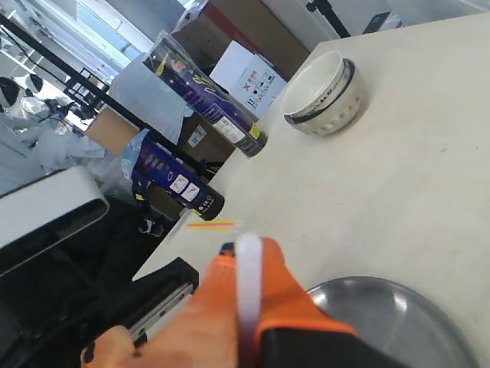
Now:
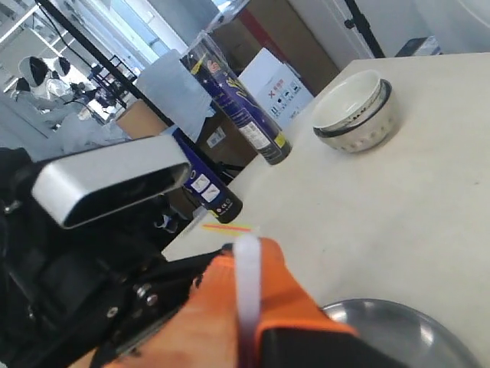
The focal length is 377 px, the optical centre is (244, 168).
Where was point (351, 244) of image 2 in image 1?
[330, 225]
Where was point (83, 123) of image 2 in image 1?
[61, 137]
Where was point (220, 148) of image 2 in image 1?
[203, 146]
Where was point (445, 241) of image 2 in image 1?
[418, 211]
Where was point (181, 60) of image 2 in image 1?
[145, 62]
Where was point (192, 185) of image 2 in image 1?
[171, 186]
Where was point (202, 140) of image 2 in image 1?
[183, 141]
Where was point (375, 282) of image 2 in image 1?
[355, 260]
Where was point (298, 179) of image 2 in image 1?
[276, 168]
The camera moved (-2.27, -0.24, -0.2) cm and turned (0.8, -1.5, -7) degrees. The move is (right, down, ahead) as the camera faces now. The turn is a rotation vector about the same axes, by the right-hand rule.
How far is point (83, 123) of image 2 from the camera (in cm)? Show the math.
In image 1: (61, 137)
Lens distortion: small
Corrected for the turn = (61, 137) rotated by (-0.8, 1.5, 7) degrees = (78, 121)
Parallax in x = 78 - 83 = -5 px, too small to triangulate
Estimated depth ≈ 200.6 cm
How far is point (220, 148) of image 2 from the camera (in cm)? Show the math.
In image 1: (203, 146)
Lens distortion: small
Corrected for the turn = (203, 146) rotated by (-0.8, 1.5, 7) degrees = (216, 147)
Parallax in x = 216 - 220 = -4 px, too small to triangulate
Estimated depth ≈ 182.4 cm
